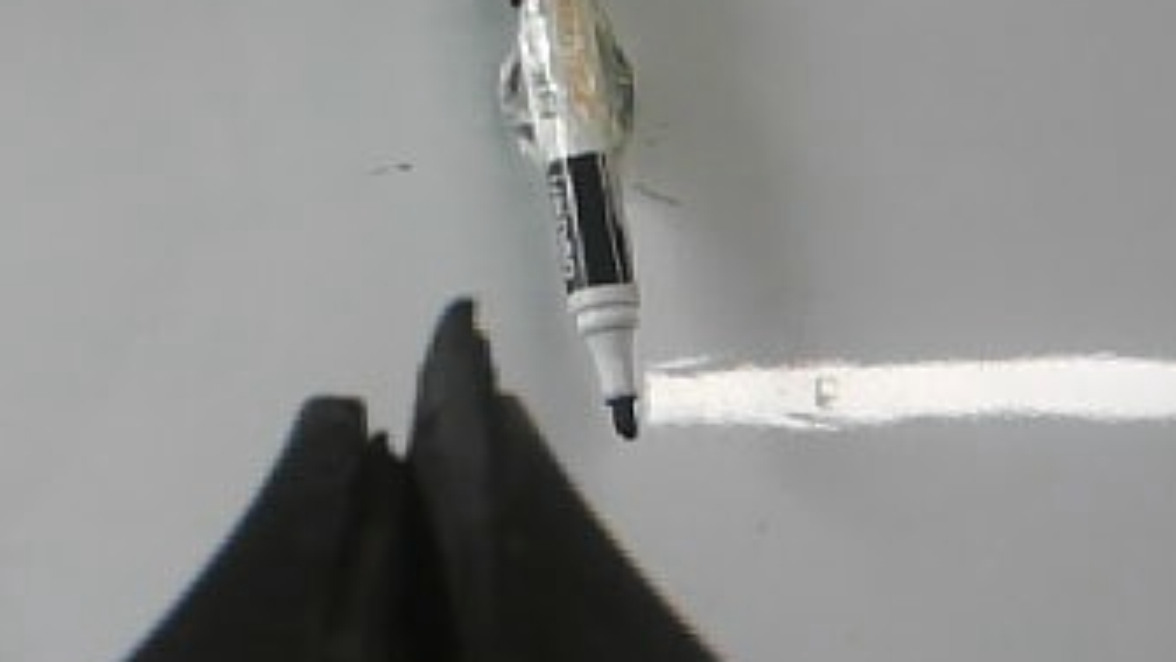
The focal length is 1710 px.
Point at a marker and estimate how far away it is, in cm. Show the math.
Location: (568, 82)
Edges: (521, 129), (629, 126)
Apparent size = sqrt((629 - 521)**2 + (129 - 126)**2) = 108 px
Actual size ~ 2.3 cm
Depth = focal length * actual size / apparent size = 1710 * 2.3 / 108 = 36.4 cm
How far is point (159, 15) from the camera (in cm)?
39.6
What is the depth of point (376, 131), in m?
0.388
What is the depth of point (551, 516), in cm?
10.1
